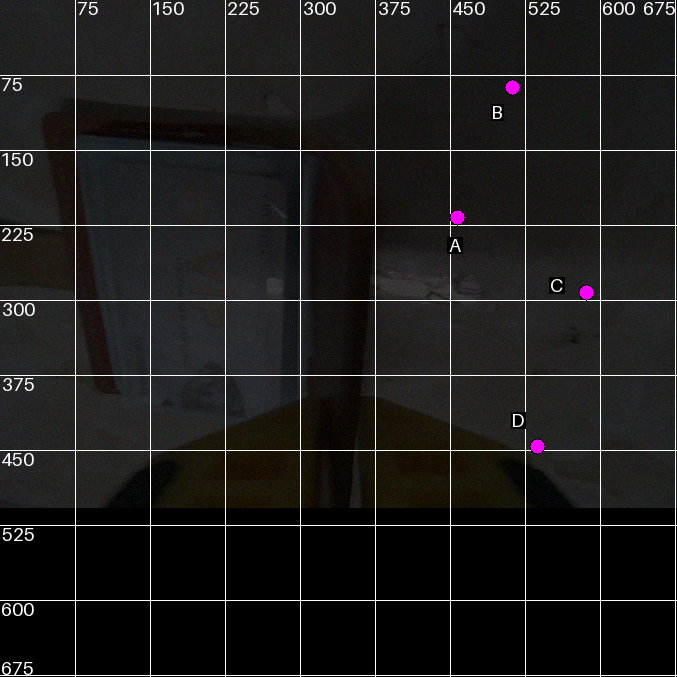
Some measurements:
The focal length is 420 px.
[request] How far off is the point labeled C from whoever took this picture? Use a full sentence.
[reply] The distance from the camera to the point labeled C comes out to 0.133 meters.
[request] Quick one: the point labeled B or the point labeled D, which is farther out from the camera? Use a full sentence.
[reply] Between the point labeled B and the point labeled D, the one that lies farther from the camera is the point labeled D.
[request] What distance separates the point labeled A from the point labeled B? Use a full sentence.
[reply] The actual distance between the point labeled A and the point labeled B is close to 0.039 meters.
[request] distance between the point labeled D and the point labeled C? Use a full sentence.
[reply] From the point labeled D to the point labeled C it is 0.066 meters.
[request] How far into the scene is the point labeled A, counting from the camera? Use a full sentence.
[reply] The depth of the point labeled A is 0.128 meters.
